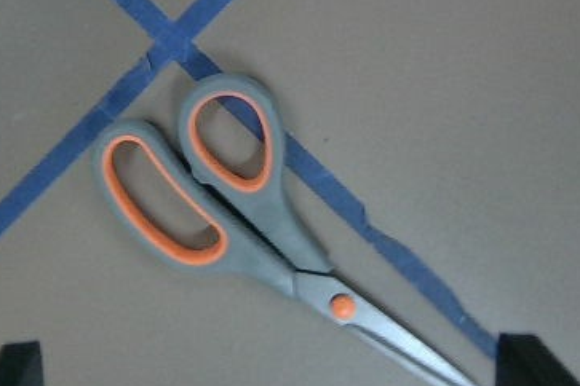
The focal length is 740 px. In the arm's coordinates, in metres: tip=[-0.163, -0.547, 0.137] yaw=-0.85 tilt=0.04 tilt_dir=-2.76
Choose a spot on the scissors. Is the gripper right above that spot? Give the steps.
Scissors: pixel (261, 240)
Going straight down, the gripper lands at: (244, 184)
Offset right in the picture: about 0.007 m
Offset up in the picture: about -0.026 m
Picture right, in the arm's axes = (cos(yaw), sin(yaw)) = (cos(-0.85), sin(-0.85)) = (0.660, -0.751)
Picture up, in the arm's axes = (-sin(yaw), cos(yaw)) = (0.751, 0.660)
Move = offset right * picture right + offset up * picture up = 0.007 * (0.660, -0.751) + (-0.026) * (0.751, 0.660) = (-0.015, -0.022) m
New position = tip + move = (-0.163, -0.547) + (-0.015, -0.022) = (-0.178, -0.569) m
Length of the move = sqrt((-0.015)^2 + (-0.022)^2) = 0.027 m
Lined up (within 0.02 m)? 0.027 >= 0.02, so no
